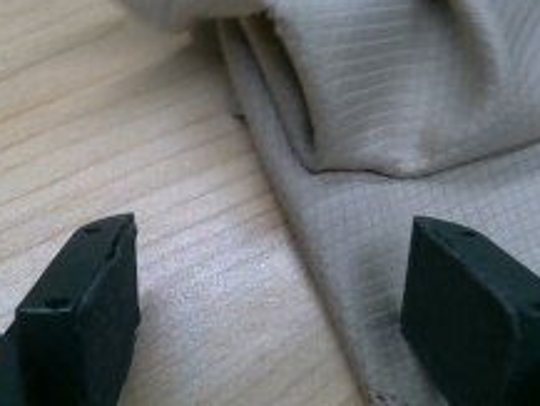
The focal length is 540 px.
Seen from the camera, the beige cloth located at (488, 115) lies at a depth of 121 mm.
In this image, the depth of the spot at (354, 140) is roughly 108 mm.
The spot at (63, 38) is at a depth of 148 mm.
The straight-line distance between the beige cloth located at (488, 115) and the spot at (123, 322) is 88 mm.
